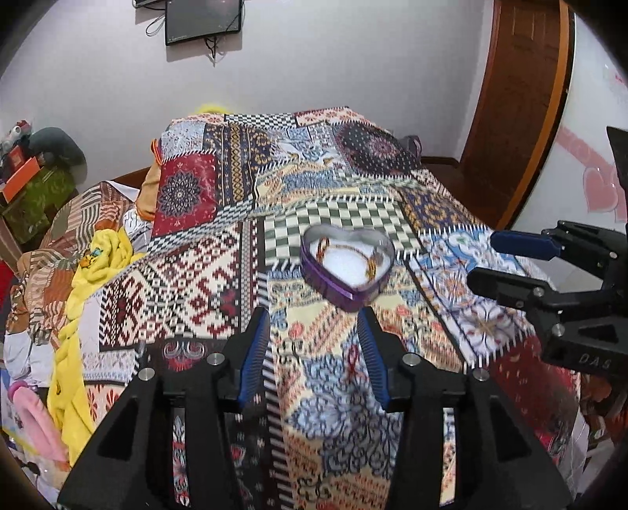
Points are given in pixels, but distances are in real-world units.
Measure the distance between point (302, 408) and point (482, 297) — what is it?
0.749 feet

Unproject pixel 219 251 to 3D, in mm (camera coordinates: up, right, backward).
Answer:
(1, -110, -266)

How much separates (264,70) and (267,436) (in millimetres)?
1465

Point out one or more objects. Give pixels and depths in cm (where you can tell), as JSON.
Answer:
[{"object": "patchwork bedspread", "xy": [188, 274], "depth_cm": 24.2}, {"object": "heart-shaped tin", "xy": [347, 270], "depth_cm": 23.3}, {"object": "yellow cloth", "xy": [84, 274]}, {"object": "dark screen", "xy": [202, 17]}]

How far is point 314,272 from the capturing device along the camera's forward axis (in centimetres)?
22.8

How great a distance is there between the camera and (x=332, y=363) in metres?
0.19

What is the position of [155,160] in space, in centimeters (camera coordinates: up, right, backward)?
(24.6, -42.4, -50.4)

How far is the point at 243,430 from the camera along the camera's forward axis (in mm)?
140

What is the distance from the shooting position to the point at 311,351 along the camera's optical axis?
196 millimetres

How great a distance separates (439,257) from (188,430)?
1.035 feet

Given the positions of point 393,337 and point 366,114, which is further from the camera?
point 366,114

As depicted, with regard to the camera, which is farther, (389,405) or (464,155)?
(464,155)

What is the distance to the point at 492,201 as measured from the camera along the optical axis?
4.958 ft

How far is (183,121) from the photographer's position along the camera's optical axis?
0.53 metres

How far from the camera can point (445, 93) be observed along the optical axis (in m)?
1.38

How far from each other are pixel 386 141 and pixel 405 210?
43.3cm

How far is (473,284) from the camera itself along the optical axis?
122 mm

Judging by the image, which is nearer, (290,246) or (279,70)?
(290,246)
